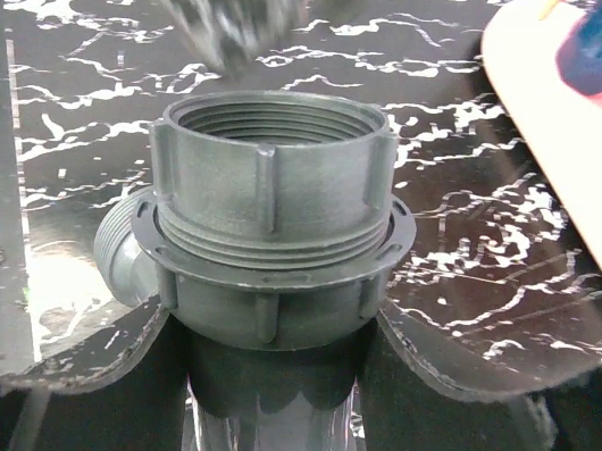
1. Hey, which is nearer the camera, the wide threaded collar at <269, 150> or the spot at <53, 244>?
the wide threaded collar at <269, 150>
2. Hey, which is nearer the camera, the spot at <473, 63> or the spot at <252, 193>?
the spot at <252, 193>
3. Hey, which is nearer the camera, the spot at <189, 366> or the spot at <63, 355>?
the spot at <63, 355>
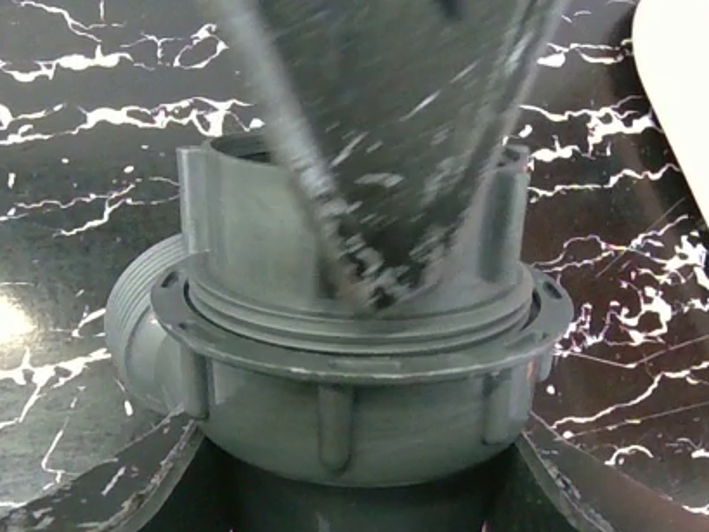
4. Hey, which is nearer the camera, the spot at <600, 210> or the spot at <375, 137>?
the spot at <375, 137>
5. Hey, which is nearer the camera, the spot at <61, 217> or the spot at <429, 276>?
the spot at <429, 276>
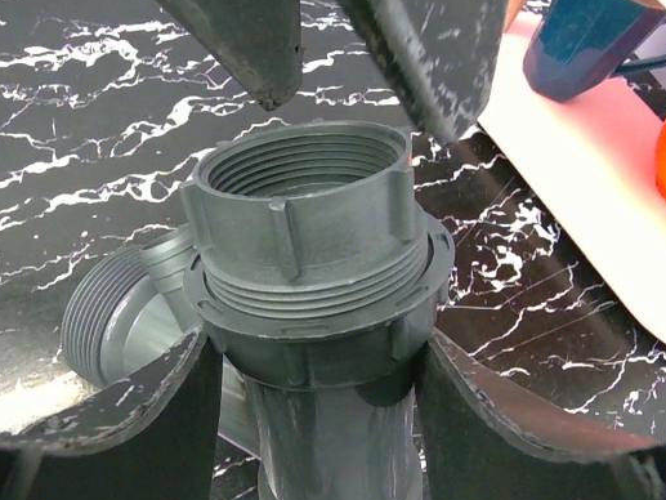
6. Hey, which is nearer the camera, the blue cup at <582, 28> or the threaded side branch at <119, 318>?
the threaded side branch
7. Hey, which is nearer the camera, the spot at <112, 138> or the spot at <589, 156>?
the spot at <112, 138>
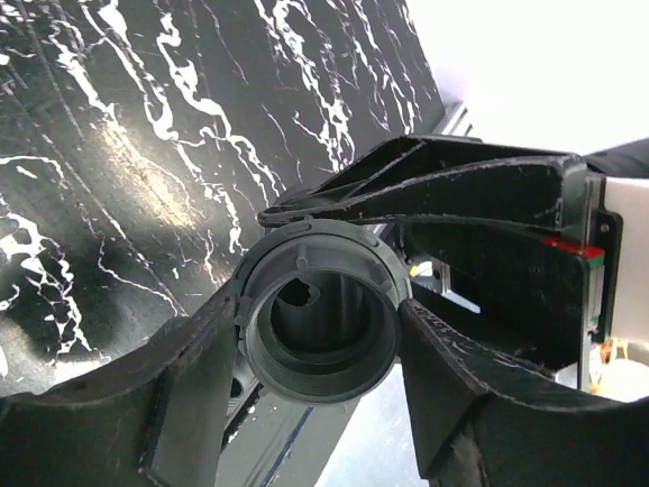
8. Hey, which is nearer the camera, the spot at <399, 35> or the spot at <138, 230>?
the spot at <138, 230>
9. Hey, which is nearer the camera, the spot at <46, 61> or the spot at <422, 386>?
the spot at <422, 386>
